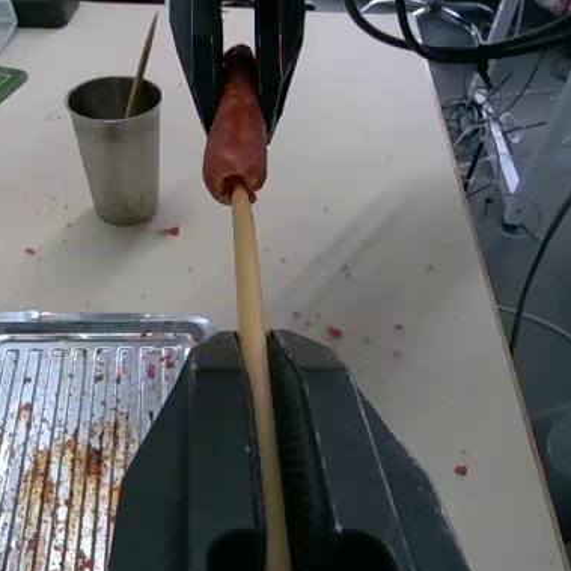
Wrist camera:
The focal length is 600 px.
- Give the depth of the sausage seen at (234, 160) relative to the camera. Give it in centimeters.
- It's 13.4 cm away.
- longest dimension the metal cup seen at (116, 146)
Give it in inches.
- I make the metal cup seen at (116, 146) about 3.7 in.
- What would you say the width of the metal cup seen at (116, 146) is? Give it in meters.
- The metal cup seen at (116, 146): about 0.049 m.
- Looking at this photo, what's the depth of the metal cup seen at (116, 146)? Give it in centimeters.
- The camera is 35.6 cm from the metal cup seen at (116, 146).
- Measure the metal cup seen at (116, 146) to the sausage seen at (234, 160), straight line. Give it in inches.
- Straight line: 9.4 in.
